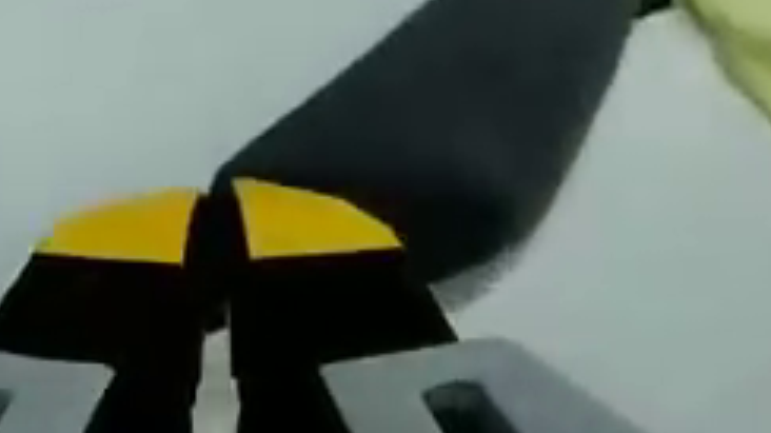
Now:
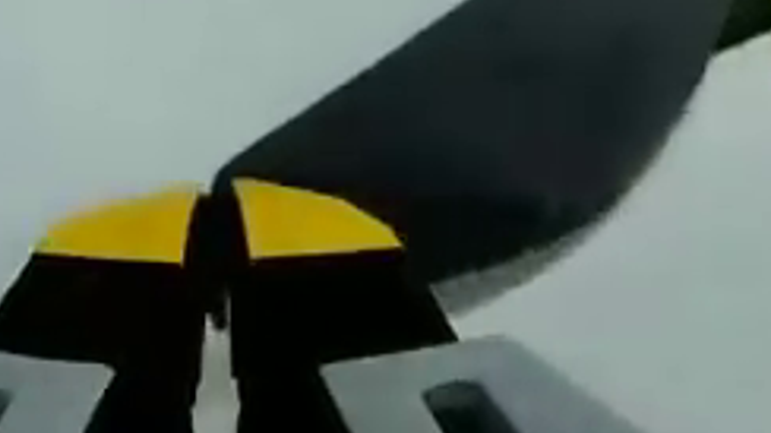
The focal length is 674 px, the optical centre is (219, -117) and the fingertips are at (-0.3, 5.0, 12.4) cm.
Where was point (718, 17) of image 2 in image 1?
[633, 8]
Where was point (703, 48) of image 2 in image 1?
[618, 40]
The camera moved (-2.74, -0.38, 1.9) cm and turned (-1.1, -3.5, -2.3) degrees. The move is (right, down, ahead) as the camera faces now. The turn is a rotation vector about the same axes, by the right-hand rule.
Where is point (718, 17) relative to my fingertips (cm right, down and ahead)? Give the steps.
In image 1: (633, 8)
Lens distortion: too large to triangulate
Depth by eye: about 22.3 cm
Right of the camera: about 21.1 cm
Down from the camera: about 5.7 cm
Offset = (right, down, depth) - fingertips = (21.1, 5.7, 22.3) - (-0.3, 5.0, 12.4) = (21.4, 0.7, 9.9) cm
Would the fingertips close on that exact spot? no
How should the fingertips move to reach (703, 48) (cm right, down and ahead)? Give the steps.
In image 1: (618, 40)
Lens distortion: too large to triangulate
Depth by eye: about 21.7 cm
Right of the camera: about 19.8 cm
Down from the camera: about 6.8 cm
Offset = (right, down, depth) - fingertips = (19.8, 6.8, 21.7) - (-0.3, 5.0, 12.4) = (20.1, 1.8, 9.3) cm
Would the fingertips close on that exact spot? no
